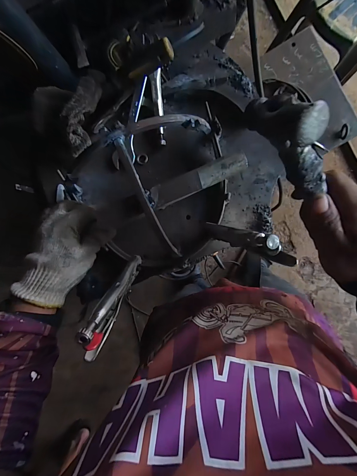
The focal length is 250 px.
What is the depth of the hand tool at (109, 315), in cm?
30.1
